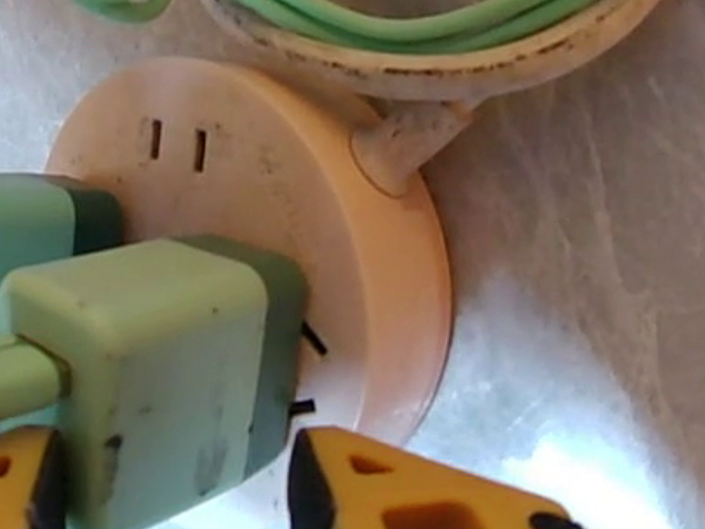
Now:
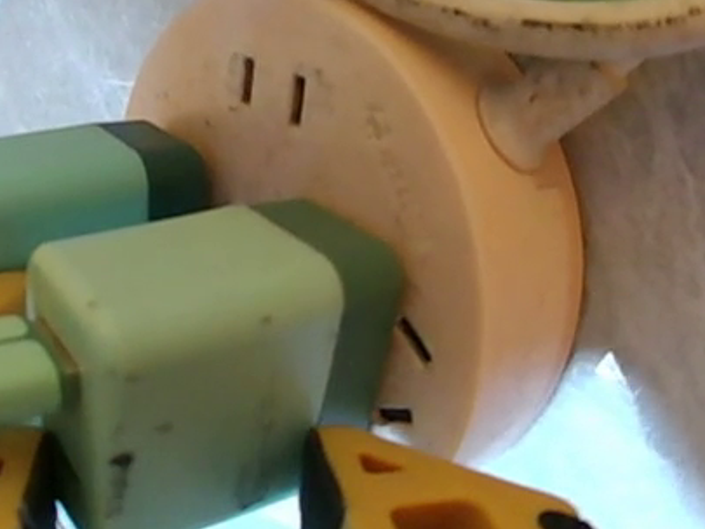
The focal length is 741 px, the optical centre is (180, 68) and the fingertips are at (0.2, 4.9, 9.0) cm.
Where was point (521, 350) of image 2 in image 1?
[403, 342]
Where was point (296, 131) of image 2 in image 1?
[200, 176]
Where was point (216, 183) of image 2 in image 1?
[129, 228]
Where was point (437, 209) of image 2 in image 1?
[323, 227]
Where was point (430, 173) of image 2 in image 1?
[314, 190]
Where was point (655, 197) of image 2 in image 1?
[511, 212]
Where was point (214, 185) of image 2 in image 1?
[128, 229]
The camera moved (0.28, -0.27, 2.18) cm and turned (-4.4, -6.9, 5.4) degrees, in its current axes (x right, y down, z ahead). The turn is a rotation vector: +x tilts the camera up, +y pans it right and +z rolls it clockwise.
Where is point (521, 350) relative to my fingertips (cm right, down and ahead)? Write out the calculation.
In image 1: (403, 342)
Lens distortion: too large to triangulate
Depth by eye: about 8.8 cm
Right of the camera: about 4.7 cm
Down from the camera: about 3.9 cm
From the fingertips = (right, down, depth) - fingertips = (4.7, 3.9, 8.8) - (0.2, 4.9, 9.0) = (4.5, -1.0, -0.2) cm
If I closed now, would that point be between the fingertips? maybe
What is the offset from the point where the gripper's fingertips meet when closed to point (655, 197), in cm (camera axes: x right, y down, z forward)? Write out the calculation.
In image 1: (511, 212)
Lens distortion: too large to triangulate
Depth by eye: about 8.8 cm
Right of the camera: about 6.9 cm
Down from the camera: about 1.9 cm
From the fingertips = (right, down, depth) - fingertips = (6.9, 1.9, 8.8) - (0.2, 4.9, 9.0) = (6.7, -3.0, -0.2) cm
If I closed now, would that point be between the fingertips? no
